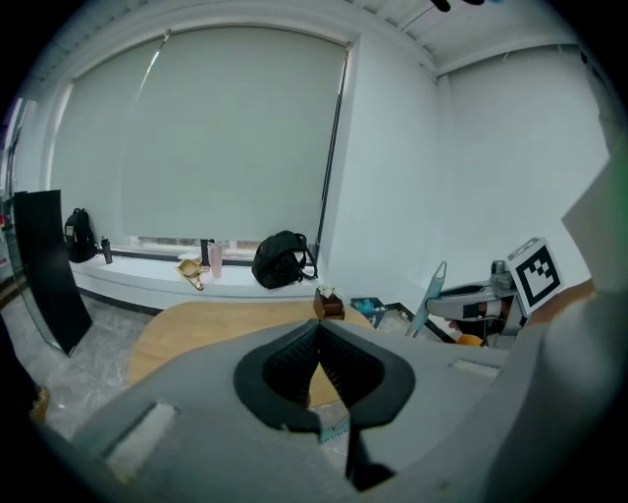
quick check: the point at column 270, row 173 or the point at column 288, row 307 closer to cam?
The closer one is the point at column 288, row 307.

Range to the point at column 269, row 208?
Somewhere near 102.8 centimetres.

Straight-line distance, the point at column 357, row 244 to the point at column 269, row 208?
They're about 69.2 centimetres apart.

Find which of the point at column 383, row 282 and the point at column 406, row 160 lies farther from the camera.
That would be the point at column 383, row 282.

